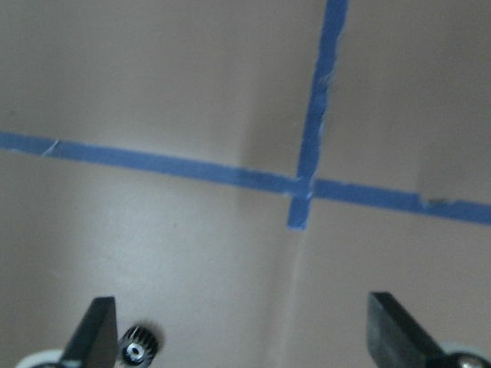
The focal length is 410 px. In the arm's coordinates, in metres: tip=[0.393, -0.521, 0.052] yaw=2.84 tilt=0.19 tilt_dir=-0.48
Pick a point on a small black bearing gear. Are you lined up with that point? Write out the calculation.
Small black bearing gear: at (138, 346)
Where the gripper would land: (251, 255)
Gap right in the picture ≈ -0.065 m
Gap up in the picture ≈ -0.055 m
Picture right, in the arm's axes = (cos(yaw), sin(yaw)) = (cos(2.84), sin(2.84)) = (-0.955, 0.297)
Picture up, in the arm's axes = (-sin(yaw), cos(yaw)) = (-0.297, -0.955)
Move = gap right × picture right + gap up × picture up = -0.065 × (-0.955, 0.297) + (-0.055) × (-0.297, -0.955) = (0.078, 0.033) m
Target = tip + move = (0.393, -0.521) + (0.078, 0.033) = (0.471, -0.488) m
Distance to move = √(0.078² + 0.033²) = 0.085 m
Lined up (within 0.02 m)? 0.085 ≥ 0.02, so no
